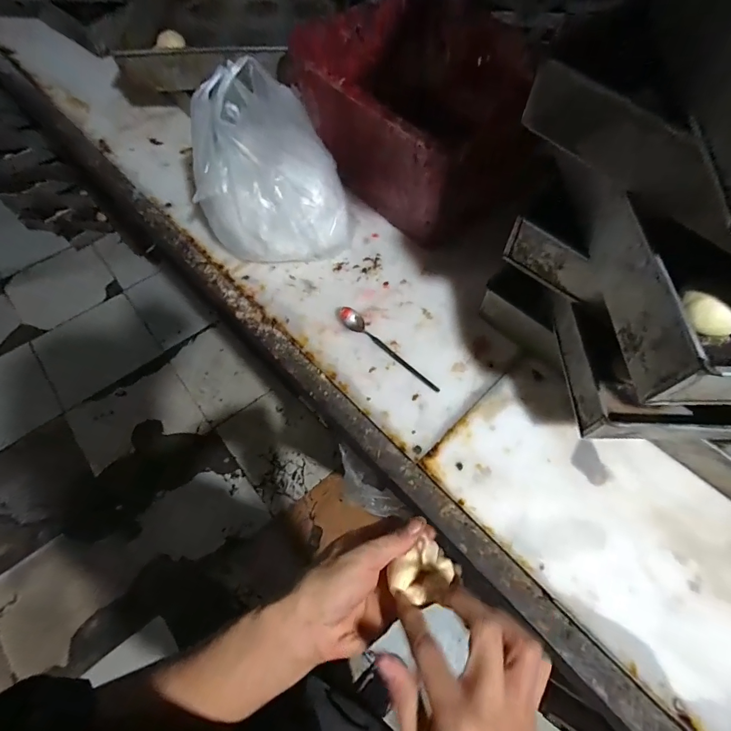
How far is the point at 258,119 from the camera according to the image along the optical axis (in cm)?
51.6

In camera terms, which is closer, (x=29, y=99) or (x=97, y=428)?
(x=29, y=99)

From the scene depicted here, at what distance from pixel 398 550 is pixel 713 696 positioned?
0.38 meters

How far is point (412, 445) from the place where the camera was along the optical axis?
1.699ft

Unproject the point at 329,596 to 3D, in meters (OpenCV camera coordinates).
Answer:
(-0.025, 0.161, 0.286)

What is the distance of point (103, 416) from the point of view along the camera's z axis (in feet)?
4.80

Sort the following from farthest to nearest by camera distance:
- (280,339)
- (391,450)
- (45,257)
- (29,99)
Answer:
(45,257) → (29,99) → (280,339) → (391,450)

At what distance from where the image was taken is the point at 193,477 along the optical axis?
1351 millimetres

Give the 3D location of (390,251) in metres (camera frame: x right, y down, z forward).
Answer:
(0.041, -0.186, 0.672)

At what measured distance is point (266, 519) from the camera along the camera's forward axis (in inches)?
51.29

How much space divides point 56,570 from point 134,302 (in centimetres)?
101.5

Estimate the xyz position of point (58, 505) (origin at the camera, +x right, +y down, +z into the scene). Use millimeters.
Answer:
(-1008, 460, 1347)

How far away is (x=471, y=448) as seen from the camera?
0.52 meters

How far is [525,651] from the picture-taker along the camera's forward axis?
0.24 meters

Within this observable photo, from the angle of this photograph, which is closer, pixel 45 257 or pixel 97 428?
pixel 97 428

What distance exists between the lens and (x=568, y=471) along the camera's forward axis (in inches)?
19.80

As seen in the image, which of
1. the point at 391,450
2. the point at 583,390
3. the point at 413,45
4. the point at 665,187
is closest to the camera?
the point at 665,187

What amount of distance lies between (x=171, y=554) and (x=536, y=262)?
51.90 inches

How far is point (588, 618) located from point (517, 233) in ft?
1.38

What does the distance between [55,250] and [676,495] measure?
2.19 metres

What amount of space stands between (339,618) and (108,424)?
57.12 inches

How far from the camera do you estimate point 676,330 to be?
28.9 cm

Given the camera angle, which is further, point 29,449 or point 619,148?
point 29,449
